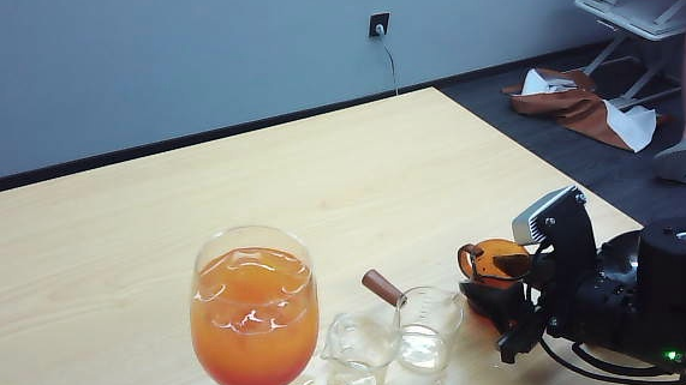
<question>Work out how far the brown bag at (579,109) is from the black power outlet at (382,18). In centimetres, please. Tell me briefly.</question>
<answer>About 106.2 cm, straight-line.</answer>
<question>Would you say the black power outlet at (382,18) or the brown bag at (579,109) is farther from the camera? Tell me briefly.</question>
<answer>Looks like the brown bag.</answer>
